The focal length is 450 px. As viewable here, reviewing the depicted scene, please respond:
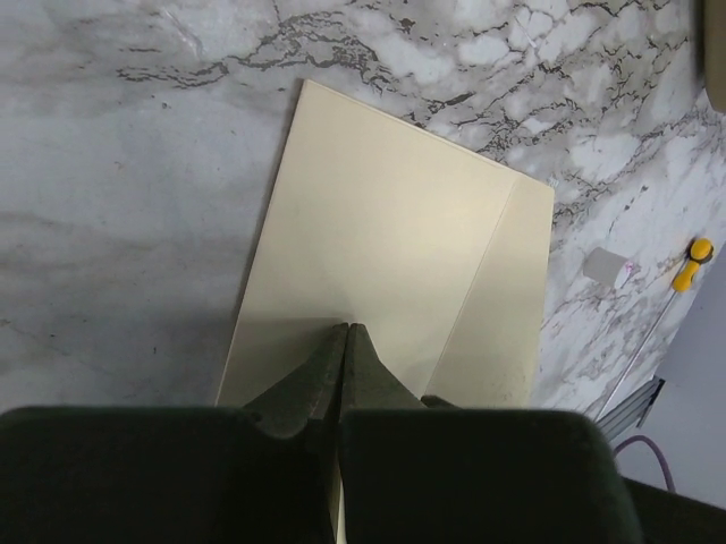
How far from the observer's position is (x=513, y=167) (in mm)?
179

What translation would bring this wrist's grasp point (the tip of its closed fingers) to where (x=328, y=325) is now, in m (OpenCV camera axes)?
(-0.006, -0.003, -0.003)

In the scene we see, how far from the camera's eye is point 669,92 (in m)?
0.247

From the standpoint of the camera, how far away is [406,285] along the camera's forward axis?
163mm

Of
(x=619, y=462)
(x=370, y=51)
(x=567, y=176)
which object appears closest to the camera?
(x=370, y=51)

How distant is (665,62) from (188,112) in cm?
24.6

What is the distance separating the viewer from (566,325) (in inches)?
11.90

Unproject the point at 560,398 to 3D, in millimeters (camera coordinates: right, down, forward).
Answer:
(163, 102, 371)

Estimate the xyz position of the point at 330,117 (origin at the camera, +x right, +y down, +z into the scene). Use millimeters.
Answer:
(-9, -41, 115)

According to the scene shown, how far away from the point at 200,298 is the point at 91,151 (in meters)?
0.043

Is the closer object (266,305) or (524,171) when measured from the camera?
(266,305)

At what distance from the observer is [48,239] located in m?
0.087

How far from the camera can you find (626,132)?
23.3 centimetres

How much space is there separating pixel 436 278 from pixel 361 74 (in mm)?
84

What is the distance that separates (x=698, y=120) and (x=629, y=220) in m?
0.085

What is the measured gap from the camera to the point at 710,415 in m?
0.620

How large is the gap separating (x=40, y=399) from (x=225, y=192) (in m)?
0.063

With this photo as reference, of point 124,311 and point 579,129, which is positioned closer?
point 124,311

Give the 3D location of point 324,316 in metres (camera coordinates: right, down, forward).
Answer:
(-0.013, 0.013, 0.143)

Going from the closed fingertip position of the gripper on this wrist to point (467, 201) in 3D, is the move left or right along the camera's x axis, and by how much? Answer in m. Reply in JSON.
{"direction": "right", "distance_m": 0.045}

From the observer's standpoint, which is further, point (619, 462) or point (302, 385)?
point (619, 462)

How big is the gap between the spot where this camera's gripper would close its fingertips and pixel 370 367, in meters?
0.047

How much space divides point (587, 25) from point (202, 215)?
0.533 feet

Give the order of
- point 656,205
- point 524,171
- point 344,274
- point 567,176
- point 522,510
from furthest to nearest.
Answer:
point 656,205 → point 567,176 → point 524,171 → point 344,274 → point 522,510

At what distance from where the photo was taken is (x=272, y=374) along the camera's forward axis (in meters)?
0.141

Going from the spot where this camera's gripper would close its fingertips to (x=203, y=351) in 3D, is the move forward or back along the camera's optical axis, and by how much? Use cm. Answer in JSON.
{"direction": "back", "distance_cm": 2.7}

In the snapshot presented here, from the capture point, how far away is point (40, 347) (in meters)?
0.094
